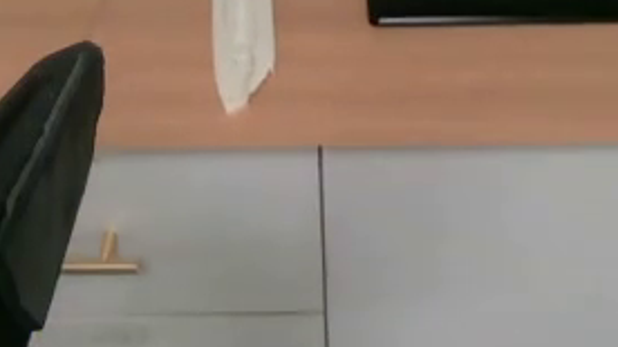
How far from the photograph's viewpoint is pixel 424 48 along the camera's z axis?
0.431 metres

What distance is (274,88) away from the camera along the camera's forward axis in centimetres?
41.5

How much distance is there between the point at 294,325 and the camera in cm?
62.5

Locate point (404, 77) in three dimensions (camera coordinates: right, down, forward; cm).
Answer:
(5.5, -5.6, 41.8)

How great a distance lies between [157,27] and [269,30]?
0.069 meters

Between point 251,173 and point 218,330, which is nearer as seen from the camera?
point 251,173

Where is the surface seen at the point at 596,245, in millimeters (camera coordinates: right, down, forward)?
(202, 50, 513)

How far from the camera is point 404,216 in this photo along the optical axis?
1.588 feet

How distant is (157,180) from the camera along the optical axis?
1.479ft

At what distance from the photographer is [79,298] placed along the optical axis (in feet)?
1.899

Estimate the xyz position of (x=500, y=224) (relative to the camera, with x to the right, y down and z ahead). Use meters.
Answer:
(0.129, 0.034, 0.493)

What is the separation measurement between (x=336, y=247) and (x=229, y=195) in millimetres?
95

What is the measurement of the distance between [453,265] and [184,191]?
206 millimetres

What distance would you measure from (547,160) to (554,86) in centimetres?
4.7

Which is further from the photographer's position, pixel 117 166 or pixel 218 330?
pixel 218 330

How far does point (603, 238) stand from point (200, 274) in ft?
0.944

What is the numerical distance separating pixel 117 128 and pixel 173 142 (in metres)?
0.032

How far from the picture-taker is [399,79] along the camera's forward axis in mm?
417

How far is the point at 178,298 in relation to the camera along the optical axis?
1.911 ft

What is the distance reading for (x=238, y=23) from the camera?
436 millimetres
